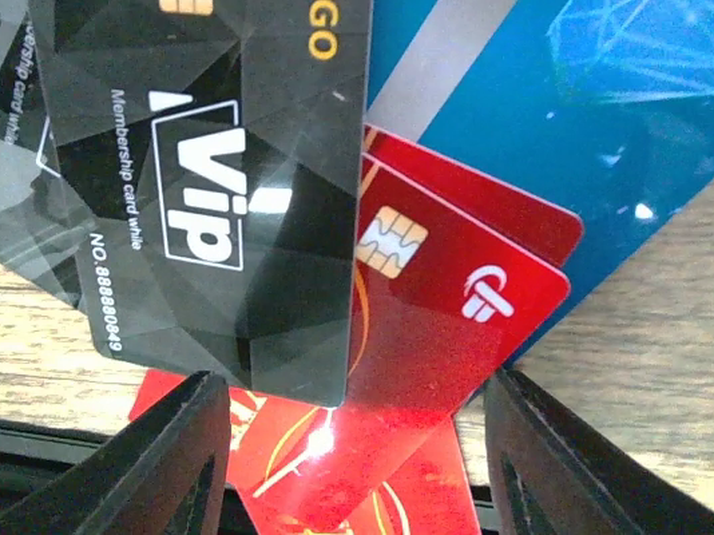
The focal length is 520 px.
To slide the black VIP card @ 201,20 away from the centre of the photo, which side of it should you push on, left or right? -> right
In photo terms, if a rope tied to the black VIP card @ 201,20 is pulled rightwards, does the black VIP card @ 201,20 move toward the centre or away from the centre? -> toward the centre
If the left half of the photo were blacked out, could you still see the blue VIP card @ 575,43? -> yes
